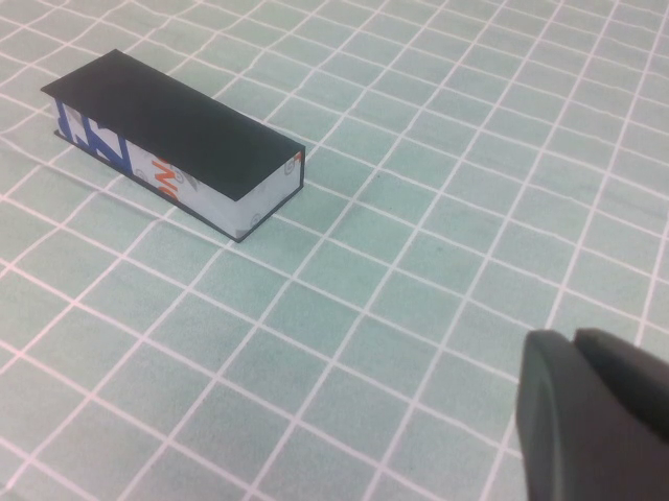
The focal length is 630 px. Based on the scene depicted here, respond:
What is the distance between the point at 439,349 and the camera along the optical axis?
35.9 centimetres

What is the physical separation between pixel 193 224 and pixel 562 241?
9.55 inches

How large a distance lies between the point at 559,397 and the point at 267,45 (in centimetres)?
52.7

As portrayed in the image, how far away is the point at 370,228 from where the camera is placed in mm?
420

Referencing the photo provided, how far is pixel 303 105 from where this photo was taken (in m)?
0.508

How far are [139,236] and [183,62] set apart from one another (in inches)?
8.12

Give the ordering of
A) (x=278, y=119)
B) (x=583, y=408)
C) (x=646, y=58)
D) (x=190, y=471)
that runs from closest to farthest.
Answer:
(x=583, y=408) < (x=190, y=471) < (x=278, y=119) < (x=646, y=58)

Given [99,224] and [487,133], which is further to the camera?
[487,133]

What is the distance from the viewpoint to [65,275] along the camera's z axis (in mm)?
378

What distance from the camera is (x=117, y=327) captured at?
0.355 metres

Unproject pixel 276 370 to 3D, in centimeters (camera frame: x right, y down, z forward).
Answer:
(-3.0, 5.8, 34.3)

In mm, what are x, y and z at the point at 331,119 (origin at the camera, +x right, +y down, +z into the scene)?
(0, -114, 497)

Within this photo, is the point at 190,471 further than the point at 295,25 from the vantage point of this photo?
No

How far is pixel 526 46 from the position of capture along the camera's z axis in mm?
590

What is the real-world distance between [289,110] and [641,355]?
43.0 cm

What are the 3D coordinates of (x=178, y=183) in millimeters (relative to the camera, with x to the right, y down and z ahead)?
(-97, -51, 400)

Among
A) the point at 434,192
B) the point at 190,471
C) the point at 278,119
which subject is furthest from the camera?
the point at 278,119

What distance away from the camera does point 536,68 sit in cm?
56.5

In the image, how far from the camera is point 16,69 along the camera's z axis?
51.8cm

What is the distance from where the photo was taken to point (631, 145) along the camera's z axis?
1.633ft

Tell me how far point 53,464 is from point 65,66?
1.157ft

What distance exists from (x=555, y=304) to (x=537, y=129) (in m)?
0.178

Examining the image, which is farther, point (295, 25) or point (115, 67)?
point (295, 25)
